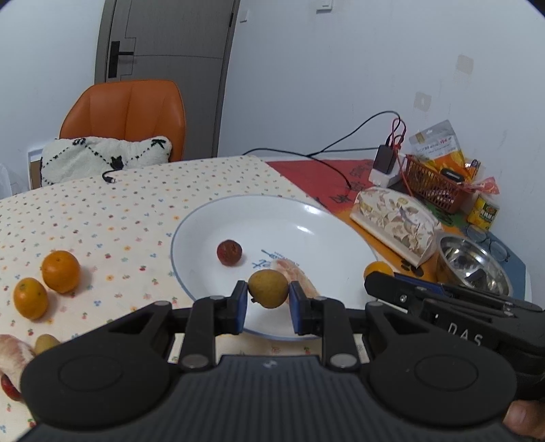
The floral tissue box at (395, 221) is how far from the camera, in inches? Estimated at 13.2 in.
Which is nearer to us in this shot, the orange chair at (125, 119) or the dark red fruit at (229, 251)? Going with the dark red fruit.
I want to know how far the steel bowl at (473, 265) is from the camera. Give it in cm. Around 29.9 cm.
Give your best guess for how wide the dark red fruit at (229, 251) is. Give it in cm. 2.7 cm, roughly.
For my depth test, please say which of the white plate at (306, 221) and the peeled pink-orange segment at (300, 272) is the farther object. The white plate.
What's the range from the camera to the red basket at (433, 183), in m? Around 0.562 m.
